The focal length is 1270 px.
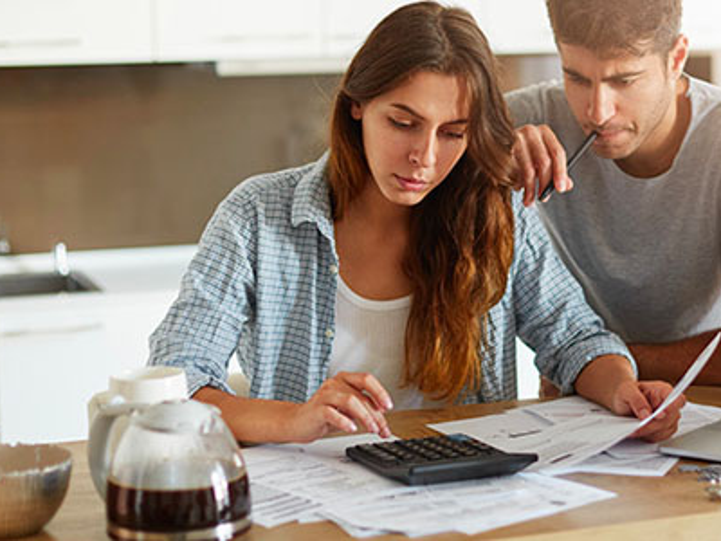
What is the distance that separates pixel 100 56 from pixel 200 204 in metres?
0.63

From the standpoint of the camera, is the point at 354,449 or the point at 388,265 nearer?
the point at 354,449

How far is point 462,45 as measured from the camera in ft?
6.01

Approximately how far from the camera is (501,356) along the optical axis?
205cm

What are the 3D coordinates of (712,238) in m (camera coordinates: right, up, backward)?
(0.61, 0.06, -2.19)

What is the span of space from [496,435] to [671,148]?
32.6 inches

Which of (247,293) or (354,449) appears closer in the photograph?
(354,449)

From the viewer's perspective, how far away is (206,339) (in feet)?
5.79

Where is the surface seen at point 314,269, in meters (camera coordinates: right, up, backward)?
(-0.07, 0.00, -1.94)

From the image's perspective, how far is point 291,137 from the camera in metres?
3.94

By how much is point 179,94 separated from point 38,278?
0.68 metres

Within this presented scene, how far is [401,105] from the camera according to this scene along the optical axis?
71.4 inches

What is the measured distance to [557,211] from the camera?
7.63 feet

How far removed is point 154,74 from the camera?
3.80m

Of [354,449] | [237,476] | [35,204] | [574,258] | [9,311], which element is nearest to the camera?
[237,476]

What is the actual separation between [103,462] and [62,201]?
2.57 metres

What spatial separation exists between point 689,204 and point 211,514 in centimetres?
127

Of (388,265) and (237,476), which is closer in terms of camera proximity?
(237,476)

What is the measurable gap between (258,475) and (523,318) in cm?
71

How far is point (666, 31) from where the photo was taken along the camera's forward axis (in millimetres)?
2112

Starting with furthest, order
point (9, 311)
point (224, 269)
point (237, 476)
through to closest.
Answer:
point (9, 311) > point (224, 269) > point (237, 476)

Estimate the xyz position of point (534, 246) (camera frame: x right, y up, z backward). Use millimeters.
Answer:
(280, 39, -2036)

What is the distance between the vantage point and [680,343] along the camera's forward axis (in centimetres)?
209
